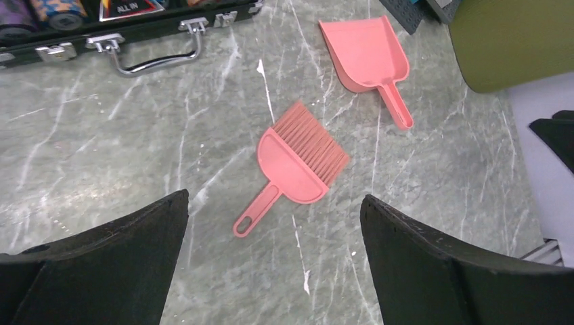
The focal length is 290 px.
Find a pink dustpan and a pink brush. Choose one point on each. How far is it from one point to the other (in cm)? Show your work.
Pink dustpan: at (365, 50), depth ≈ 48.7 cm
Pink brush: at (302, 157), depth ≈ 40.6 cm
Gap across the image ≈ 21.2 cm
Depth gap = 48.7 − 40.6 = 8.1 cm
Straight-line distance = √(gap across the image² + depth gap²) = √(21.2² + 8.1²) = 22.7 cm
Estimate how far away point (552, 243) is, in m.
0.662
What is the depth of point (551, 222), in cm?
66.0
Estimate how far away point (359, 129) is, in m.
0.463
